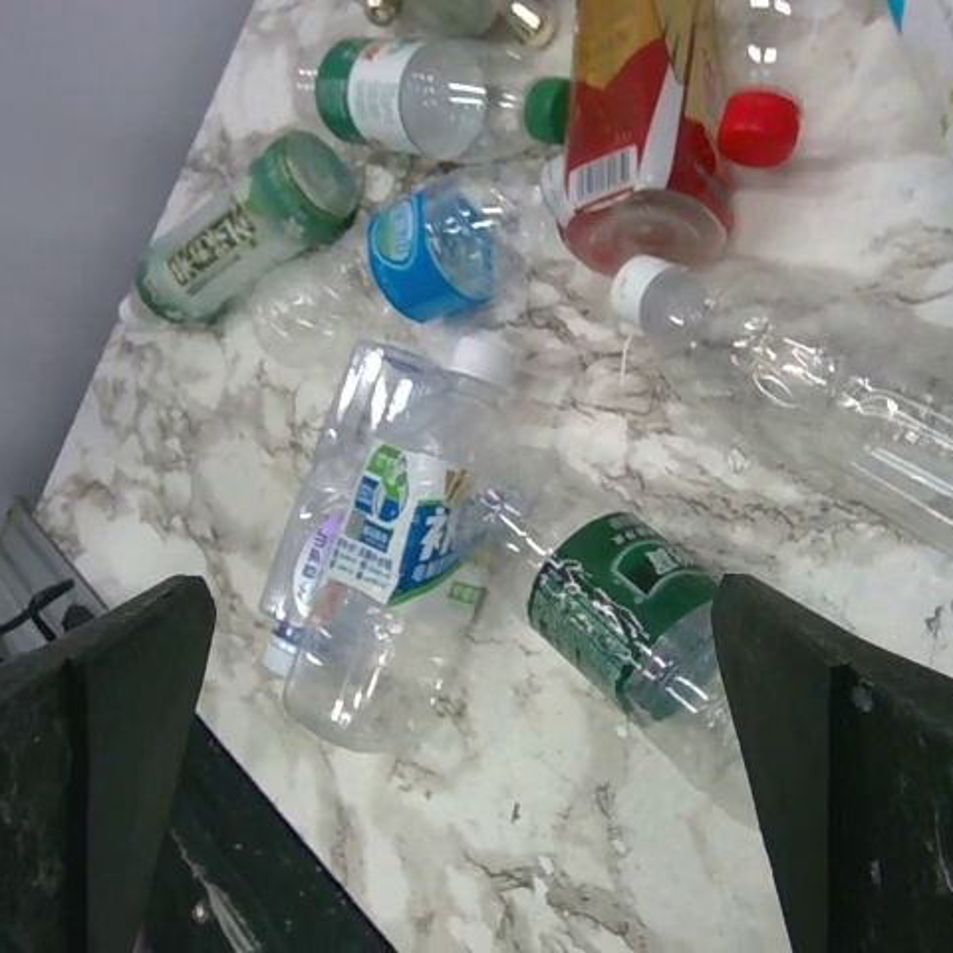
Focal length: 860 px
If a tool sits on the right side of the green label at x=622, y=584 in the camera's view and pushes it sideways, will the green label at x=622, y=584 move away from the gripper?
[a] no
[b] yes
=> a
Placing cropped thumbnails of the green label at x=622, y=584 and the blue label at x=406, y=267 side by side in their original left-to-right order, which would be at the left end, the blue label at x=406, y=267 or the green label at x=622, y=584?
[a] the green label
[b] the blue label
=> b
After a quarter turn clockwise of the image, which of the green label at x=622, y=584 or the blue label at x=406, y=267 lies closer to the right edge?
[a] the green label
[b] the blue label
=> b
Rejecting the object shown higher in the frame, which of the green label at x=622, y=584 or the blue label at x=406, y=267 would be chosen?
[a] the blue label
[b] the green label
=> b
